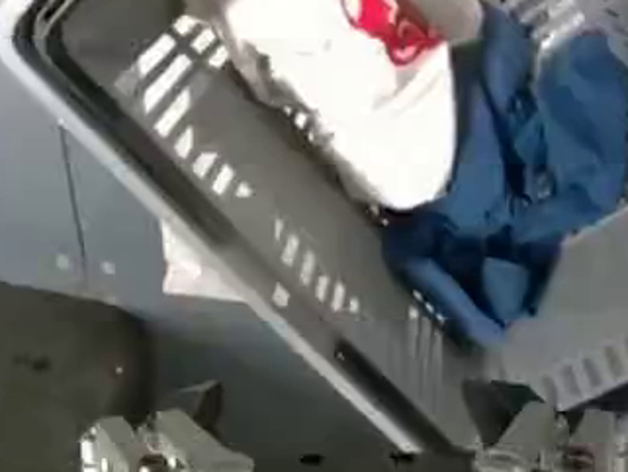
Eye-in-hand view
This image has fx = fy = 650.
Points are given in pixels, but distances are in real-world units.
Say how far point (456, 181) is from point (470, 14).
About 9.9 centimeters.
Point (470, 14) — depth?
About 36.6 centimeters.
Need depth of point (300, 412) from the camera.
About 58.0 centimeters.
So how far away from us is point (572, 230) in this picture?
About 42.4 centimeters.
Estimate depth: point (503, 0).
About 38.5 centimeters.
Which lies at the greater depth: point (456, 181) or point (51, 304)?
Point (51, 304).
Between point (572, 230) and point (276, 363), how far is it?
About 26.4 centimeters.
How much is the distance from point (503, 0) to point (300, 412)?
About 37.8 centimeters.
